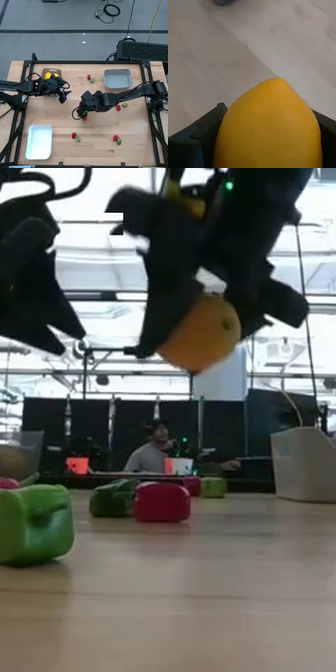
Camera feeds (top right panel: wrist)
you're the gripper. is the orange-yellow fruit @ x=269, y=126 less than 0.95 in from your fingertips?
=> no
